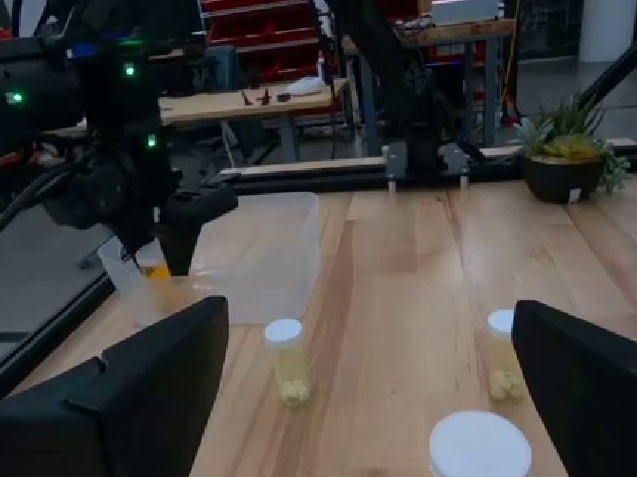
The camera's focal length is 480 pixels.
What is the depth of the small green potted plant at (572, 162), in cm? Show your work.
Actual span ≈ 11.9 cm
Edge pixels: (551, 113), (588, 197)
Span in the image = √((588 - 551)² + (197 - 113)²) = 92 px
Distance = focal length × actual span / span in the image = 480 × 11.9 / 92 = 62.1 cm
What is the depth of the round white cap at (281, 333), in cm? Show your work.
Actual span ≈ 2.5 cm
Edge pixels: (263, 333), (300, 333)
Span in the image = 300 - 263 = 37 px
Distance = focal length × actual span / span in the image = 480 × 2.5 / 37 = 32.4 cm
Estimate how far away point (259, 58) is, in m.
3.466
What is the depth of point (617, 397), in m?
0.074
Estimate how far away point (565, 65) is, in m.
4.723
